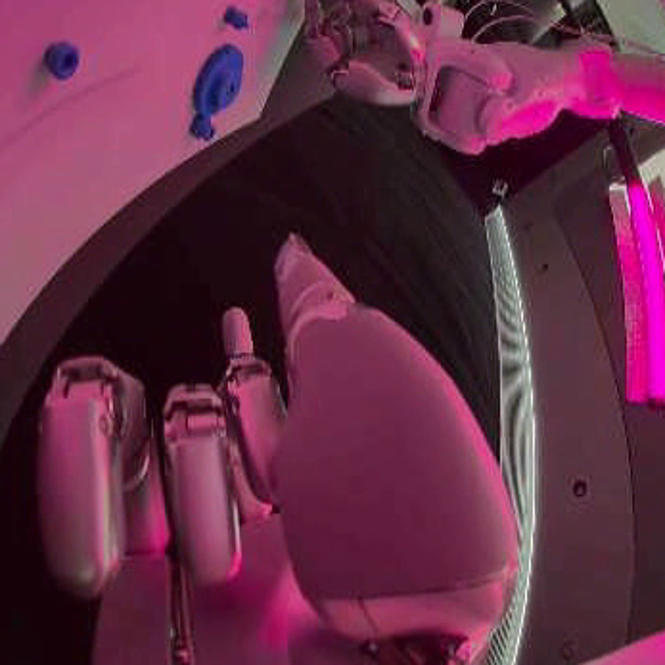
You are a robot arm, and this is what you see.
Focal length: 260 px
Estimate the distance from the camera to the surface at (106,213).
roughly 6.4 inches

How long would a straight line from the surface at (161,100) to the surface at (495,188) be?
roughly 114.4 inches

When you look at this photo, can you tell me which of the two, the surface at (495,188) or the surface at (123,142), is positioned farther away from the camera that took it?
the surface at (495,188)

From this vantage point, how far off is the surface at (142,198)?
roughly 8.8 inches

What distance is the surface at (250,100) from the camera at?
roughly 11.1 inches

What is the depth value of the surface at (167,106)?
roughly 6.2 inches

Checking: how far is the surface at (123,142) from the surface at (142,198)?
roughly 4.0 inches

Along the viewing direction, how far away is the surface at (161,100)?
roughly 5.8 inches

